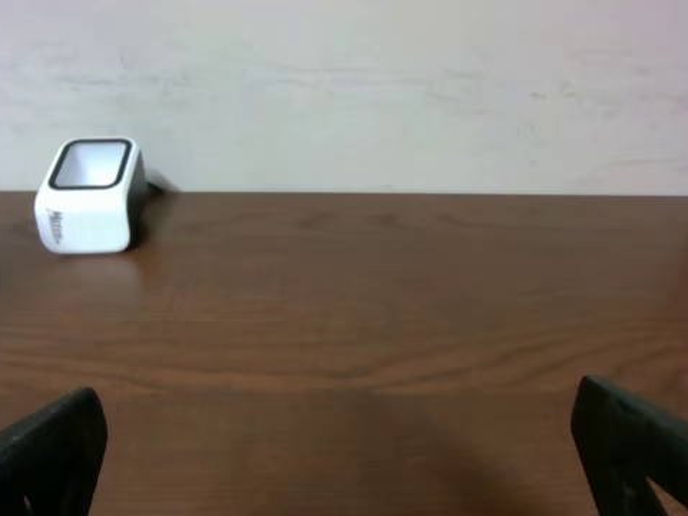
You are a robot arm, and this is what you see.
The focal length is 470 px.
What's the z-distance of pixel (569, 360) from the camera? [centimeters]
Answer: 34.2 centimeters.
Which one is closer to the lens, pixel (343, 409) or pixel (523, 139), in this image?
Answer: Pixel (343, 409).
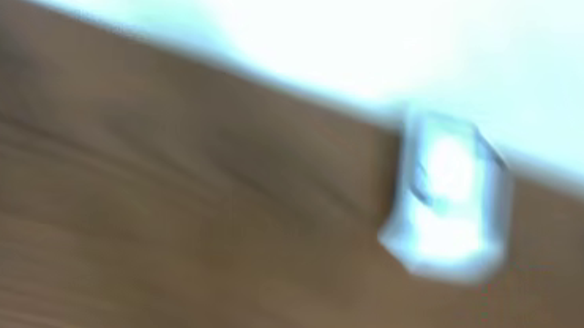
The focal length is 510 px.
What's the z-distance of pixel (376, 10) from the camera? [centimeters]
Answer: 44.2 centimeters.
Which one is closer to the lens, pixel (79, 95) or pixel (502, 145), in this image?
Answer: Pixel (79, 95).
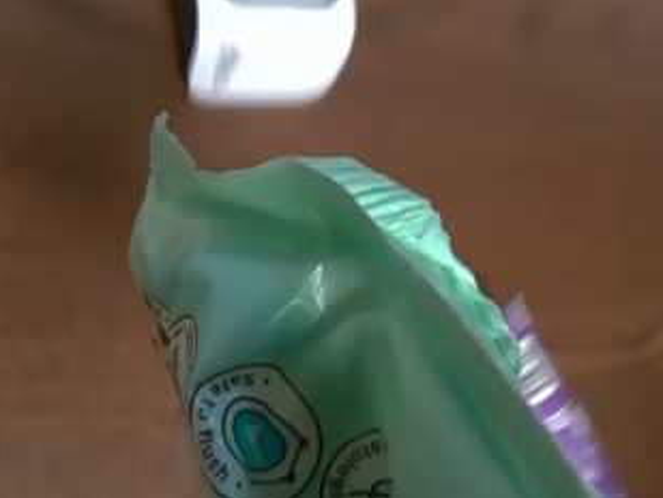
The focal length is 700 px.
What's the z-distance of pixel (543, 267) from the camera? [centimeters]
Answer: 44.3 centimeters.
Which one is closer to the lens, pixel (455, 22) or pixel (61, 174), in this image?
Answer: Pixel (61, 174).
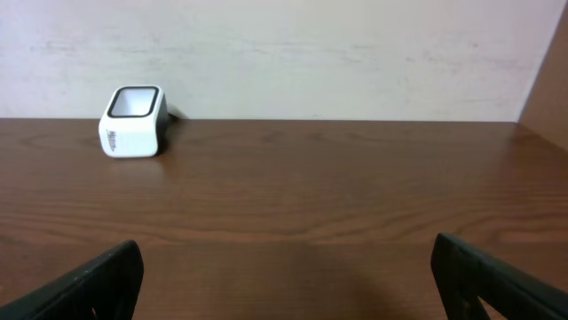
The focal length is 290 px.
What's the z-distance of pixel (311, 102) from the camera? [centimeters]
Answer: 57.9 centimeters.
Which one is closer to the lens, pixel (411, 67) or pixel (31, 302), in this image?
Answer: Pixel (31, 302).
